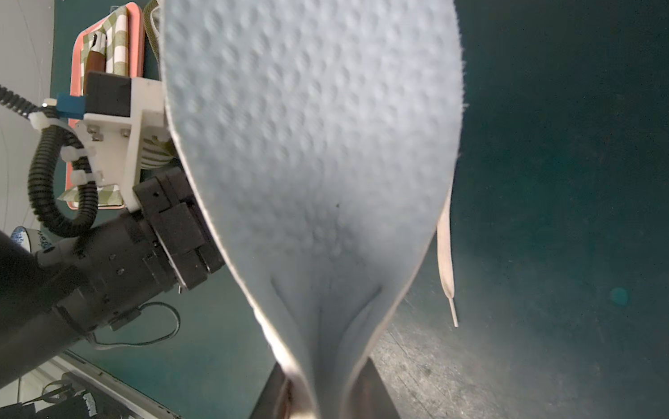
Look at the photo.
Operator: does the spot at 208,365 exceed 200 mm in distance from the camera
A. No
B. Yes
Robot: B. Yes
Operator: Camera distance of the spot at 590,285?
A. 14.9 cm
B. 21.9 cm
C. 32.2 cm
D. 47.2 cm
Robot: B. 21.9 cm
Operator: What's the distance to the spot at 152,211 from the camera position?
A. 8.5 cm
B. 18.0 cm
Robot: B. 18.0 cm
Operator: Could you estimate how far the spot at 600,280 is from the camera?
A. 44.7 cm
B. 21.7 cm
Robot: B. 21.7 cm
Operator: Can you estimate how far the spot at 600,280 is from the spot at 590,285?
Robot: 0.7 cm
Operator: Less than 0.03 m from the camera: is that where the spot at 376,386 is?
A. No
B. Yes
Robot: A. No
